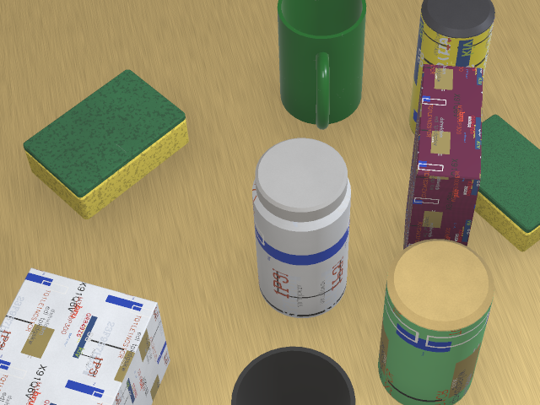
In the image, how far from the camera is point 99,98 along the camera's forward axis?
2.964 ft

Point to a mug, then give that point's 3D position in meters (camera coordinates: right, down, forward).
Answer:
(321,58), at (0.038, -0.108, 0.851)

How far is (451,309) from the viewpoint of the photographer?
685 millimetres

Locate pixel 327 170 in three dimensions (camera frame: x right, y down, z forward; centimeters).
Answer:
(3.7, -2.0, 72.8)

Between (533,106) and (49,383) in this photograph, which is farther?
(533,106)

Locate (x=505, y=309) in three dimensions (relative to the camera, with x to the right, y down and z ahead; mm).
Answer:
(171, 78, 823)

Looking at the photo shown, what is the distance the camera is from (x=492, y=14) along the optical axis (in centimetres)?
81.2

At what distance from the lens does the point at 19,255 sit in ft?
2.830

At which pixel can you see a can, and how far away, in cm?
(434,321), 68.1 cm

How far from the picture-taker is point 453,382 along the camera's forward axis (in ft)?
2.439

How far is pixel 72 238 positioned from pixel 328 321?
0.686 feet

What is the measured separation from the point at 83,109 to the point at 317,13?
0.202 meters

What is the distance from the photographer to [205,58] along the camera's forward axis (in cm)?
97.4

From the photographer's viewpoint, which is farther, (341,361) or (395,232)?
(395,232)

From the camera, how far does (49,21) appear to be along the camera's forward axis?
100.5 centimetres

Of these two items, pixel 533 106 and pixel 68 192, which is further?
pixel 533 106

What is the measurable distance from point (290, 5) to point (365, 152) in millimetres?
131

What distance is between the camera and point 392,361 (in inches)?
29.27

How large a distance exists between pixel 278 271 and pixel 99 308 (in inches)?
4.86
